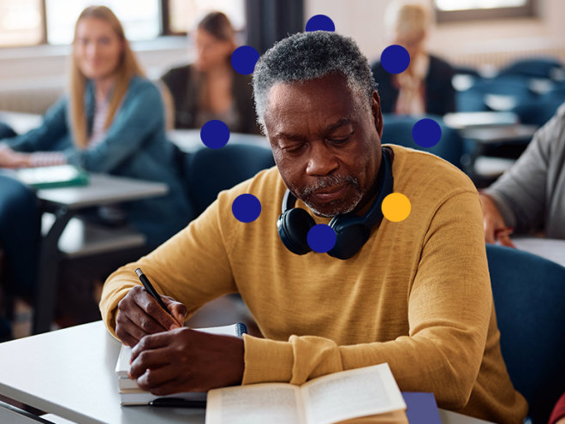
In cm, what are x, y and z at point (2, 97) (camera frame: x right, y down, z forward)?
(-201, -82, 541)

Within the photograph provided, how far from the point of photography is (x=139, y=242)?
9.07ft

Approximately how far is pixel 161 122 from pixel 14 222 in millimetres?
1009

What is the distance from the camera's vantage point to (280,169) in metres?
1.20

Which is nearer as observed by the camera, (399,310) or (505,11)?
(399,310)

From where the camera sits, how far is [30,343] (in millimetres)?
1263

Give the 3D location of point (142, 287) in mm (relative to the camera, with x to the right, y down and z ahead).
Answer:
(-228, 123, 1240)

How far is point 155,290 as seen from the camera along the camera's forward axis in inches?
48.6

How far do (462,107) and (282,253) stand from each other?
444cm

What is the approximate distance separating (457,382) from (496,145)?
3.48m

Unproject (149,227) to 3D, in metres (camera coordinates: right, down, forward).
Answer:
(-0.51, 0.06, 2.90)

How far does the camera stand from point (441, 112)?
173 inches

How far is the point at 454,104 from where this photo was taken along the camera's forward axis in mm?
4443

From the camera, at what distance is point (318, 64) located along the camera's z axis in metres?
1.12

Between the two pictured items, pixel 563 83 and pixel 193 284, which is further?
pixel 563 83

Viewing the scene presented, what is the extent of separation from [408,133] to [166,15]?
387cm

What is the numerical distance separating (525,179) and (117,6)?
185 inches

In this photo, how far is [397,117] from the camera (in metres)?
3.25

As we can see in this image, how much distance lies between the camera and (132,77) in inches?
125

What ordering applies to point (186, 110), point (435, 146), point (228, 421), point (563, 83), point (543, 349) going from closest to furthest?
1. point (228, 421)
2. point (543, 349)
3. point (435, 146)
4. point (186, 110)
5. point (563, 83)

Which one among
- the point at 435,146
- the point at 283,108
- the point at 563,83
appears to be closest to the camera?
the point at 283,108

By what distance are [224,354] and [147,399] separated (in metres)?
0.14

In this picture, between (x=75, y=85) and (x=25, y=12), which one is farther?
(x=25, y=12)
